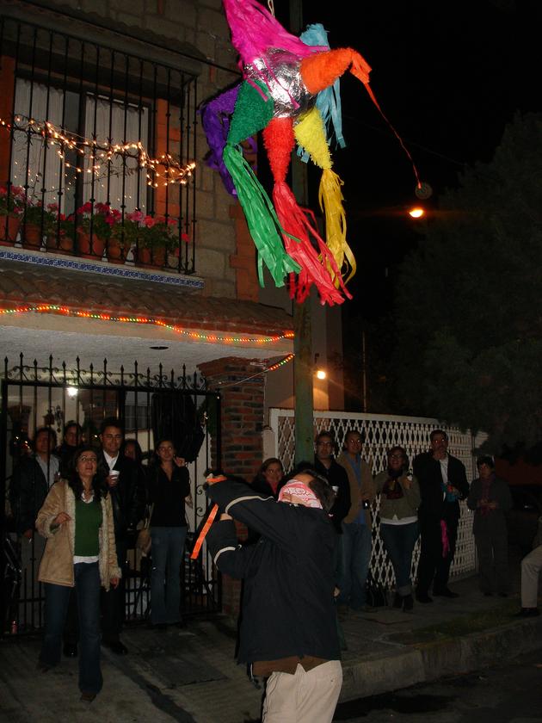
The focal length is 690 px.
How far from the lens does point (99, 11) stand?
26.1 ft

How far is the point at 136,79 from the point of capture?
27.1 feet

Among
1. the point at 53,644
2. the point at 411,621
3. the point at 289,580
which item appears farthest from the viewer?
the point at 411,621

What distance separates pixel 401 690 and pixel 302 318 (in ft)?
11.1

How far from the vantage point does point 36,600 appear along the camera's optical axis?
263 inches

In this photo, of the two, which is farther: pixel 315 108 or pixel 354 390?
pixel 354 390

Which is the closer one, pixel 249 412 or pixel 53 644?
pixel 53 644

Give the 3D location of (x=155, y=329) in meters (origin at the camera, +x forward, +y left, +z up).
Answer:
(6.80, 1.15, 0.32)

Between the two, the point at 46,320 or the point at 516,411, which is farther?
the point at 516,411

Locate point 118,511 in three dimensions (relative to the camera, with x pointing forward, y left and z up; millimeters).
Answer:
(6406, 1424, -1400)

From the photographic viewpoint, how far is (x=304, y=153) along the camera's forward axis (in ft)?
20.1

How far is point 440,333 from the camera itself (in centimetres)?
1082

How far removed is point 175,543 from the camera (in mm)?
7047

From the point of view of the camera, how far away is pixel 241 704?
17.5ft

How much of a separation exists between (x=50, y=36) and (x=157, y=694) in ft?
21.9

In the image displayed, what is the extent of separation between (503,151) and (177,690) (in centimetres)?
952

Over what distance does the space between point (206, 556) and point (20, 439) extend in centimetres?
264

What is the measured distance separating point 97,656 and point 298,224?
3710mm

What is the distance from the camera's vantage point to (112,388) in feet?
23.4

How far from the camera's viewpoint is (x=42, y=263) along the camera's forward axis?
23.0ft

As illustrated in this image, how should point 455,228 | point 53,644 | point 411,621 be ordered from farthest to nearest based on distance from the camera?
point 455,228 → point 411,621 → point 53,644

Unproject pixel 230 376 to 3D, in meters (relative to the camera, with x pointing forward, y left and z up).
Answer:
(8.05, 0.48, -0.18)

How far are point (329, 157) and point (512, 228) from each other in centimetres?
587
